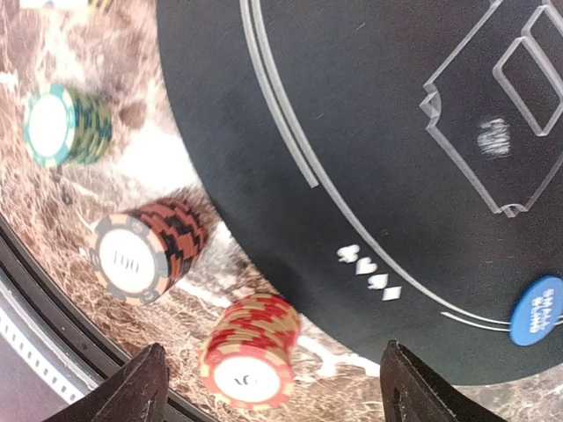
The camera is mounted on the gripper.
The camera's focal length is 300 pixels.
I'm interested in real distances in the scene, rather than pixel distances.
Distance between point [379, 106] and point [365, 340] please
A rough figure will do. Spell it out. One hundred eighteen millimetres
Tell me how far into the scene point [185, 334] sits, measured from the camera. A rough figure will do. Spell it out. One hundred sixty millimetres
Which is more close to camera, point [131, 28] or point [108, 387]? Point [108, 387]
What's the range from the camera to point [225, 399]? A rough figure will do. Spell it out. One hundred fifteen millimetres
